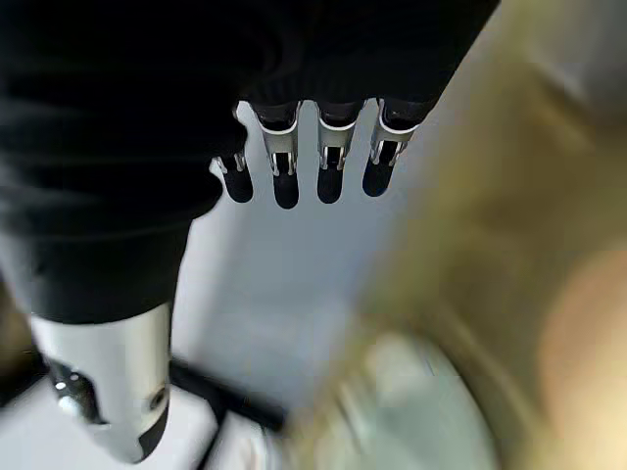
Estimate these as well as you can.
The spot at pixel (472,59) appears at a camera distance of 21.2 cm.
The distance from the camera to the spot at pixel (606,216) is 16.7 cm.
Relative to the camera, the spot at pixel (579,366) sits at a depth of 16.9 cm.
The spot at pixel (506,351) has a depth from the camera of 19.7 cm.
